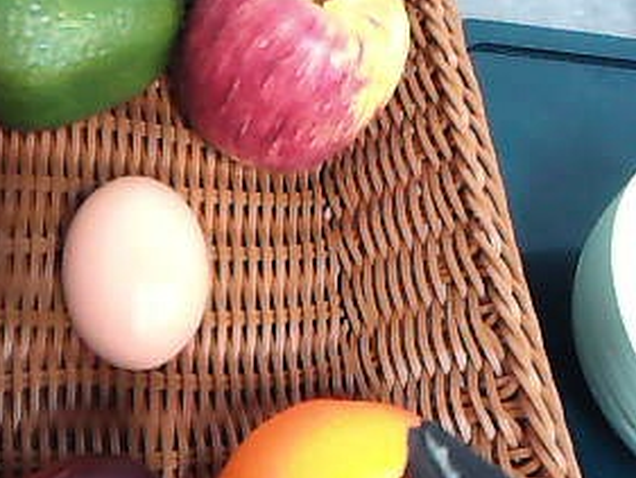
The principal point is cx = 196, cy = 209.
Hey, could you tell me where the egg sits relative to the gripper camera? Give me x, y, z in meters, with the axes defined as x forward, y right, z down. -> (0.294, -0.018, 0.012)
